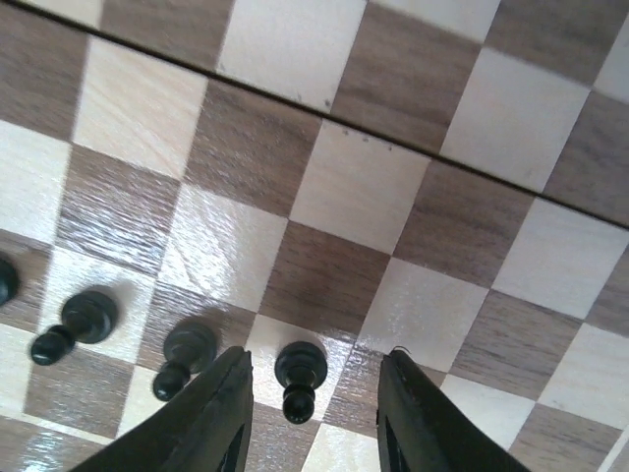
How far are the point at <322, 276> and the point at <293, 333> from each other in centimetres? Roughly is fine.
around 2 cm
How far is the point at <369, 174> located from the point at <544, 396> in centimetres? Roughly is fine.
around 9 cm
Is the separation between the point at <526, 170> and the camera under 13 cm?
yes
How far away from the viewer does the point at <544, 396> sit in centimetres? Roughly is fine.
around 12 cm
